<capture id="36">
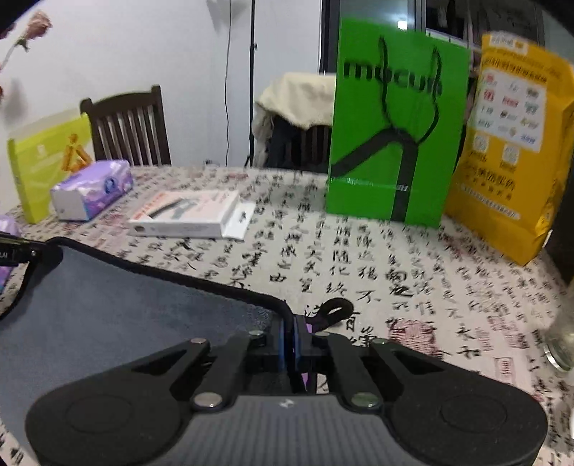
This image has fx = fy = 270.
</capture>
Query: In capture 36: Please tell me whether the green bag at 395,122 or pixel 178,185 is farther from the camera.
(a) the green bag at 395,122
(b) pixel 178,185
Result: (b)
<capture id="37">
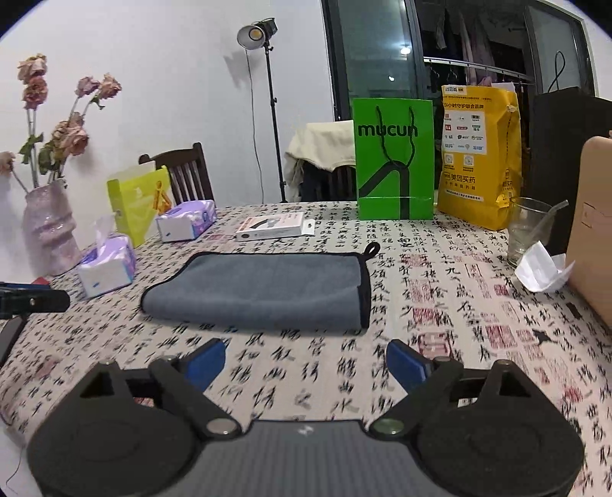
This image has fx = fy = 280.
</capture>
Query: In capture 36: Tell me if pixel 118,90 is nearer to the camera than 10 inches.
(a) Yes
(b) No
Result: (b)
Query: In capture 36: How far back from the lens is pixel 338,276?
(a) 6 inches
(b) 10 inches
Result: (b)
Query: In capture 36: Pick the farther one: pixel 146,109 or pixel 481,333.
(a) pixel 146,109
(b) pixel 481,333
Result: (a)
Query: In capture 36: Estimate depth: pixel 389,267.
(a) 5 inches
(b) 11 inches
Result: (b)
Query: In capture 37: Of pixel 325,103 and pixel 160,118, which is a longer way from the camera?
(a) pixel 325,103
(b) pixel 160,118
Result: (a)
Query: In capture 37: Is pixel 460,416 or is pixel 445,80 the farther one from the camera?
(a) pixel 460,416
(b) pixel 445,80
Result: (b)
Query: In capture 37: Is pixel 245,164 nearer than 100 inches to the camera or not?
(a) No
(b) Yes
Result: (b)
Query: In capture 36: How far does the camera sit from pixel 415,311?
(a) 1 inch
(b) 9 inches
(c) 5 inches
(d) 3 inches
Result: (b)
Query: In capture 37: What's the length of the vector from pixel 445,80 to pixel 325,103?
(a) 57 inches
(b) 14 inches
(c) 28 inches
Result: (a)
